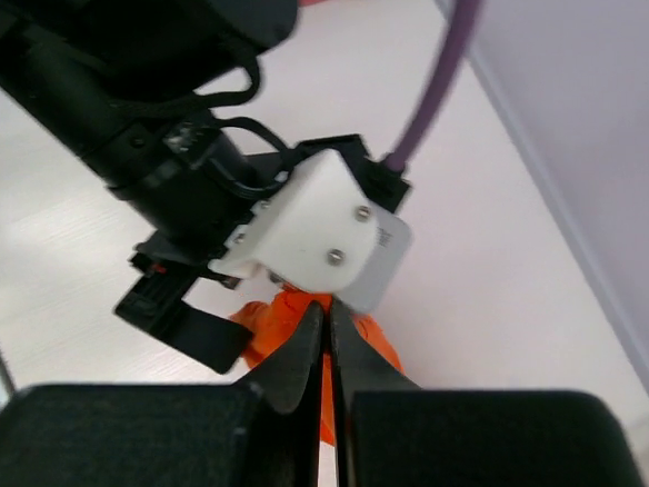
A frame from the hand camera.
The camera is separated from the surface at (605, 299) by 24.4 in.
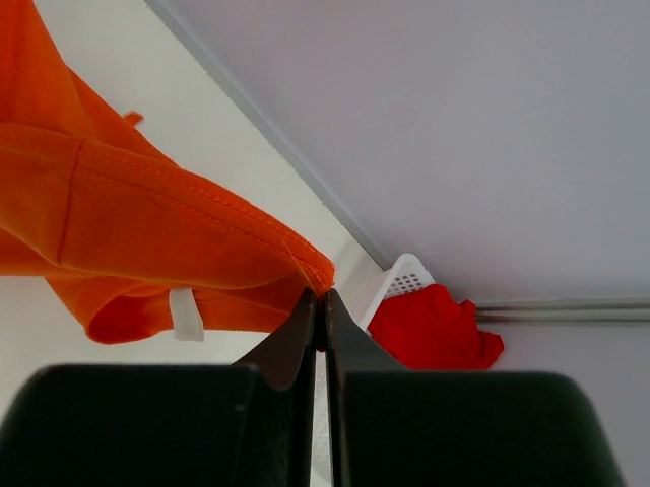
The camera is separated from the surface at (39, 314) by 15.0 in.
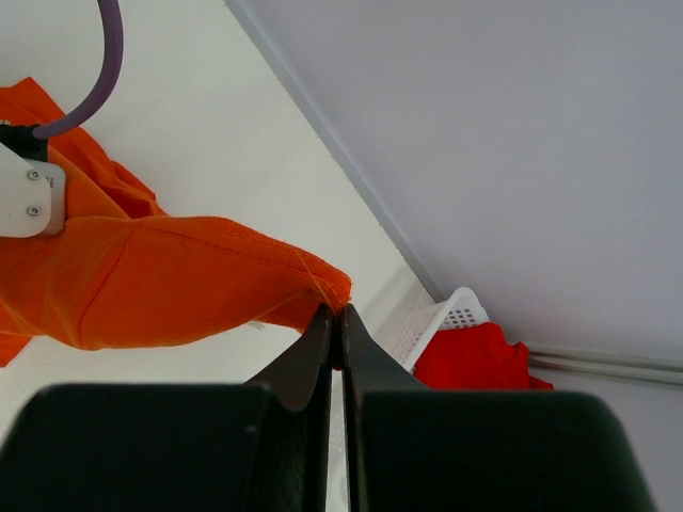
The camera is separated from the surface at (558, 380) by 26.9 in.
